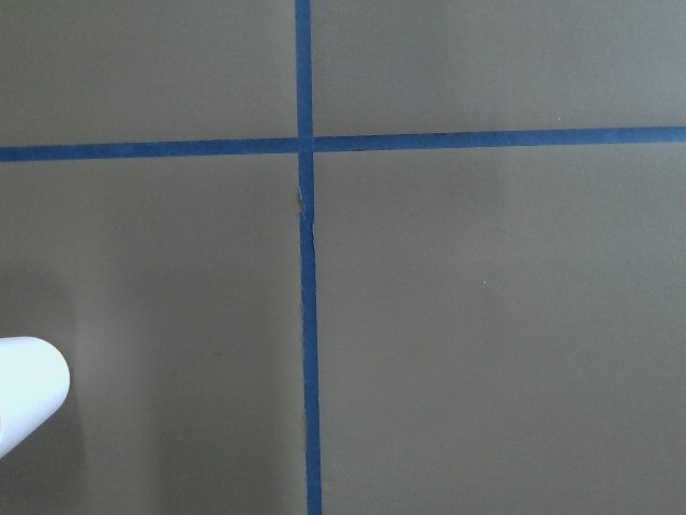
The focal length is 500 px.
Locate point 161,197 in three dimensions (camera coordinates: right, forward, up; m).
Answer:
(-0.122, 0.330, 0.039)

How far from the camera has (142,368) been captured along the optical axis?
33.4 cm

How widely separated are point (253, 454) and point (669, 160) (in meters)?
0.338

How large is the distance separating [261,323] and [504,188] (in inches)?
7.26

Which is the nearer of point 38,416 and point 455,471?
point 38,416

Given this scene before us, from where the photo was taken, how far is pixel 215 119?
32.7 centimetres

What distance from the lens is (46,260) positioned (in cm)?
33.3

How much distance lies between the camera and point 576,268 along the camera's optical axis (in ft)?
1.075

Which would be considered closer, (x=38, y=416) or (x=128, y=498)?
(x=38, y=416)

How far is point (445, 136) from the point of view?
325 millimetres

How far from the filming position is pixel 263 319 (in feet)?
1.088

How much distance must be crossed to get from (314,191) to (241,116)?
6.9 centimetres

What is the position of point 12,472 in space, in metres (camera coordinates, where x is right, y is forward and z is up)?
(-0.228, 0.337, -0.148)

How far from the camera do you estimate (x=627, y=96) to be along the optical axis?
32.3 cm

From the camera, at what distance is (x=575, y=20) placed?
322mm

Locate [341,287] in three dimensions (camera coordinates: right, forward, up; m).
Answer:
(-0.002, 0.330, -0.021)

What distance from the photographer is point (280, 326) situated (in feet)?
1.088

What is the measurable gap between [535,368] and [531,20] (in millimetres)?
228

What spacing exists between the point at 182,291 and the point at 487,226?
207 mm

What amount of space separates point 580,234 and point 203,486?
0.304 m
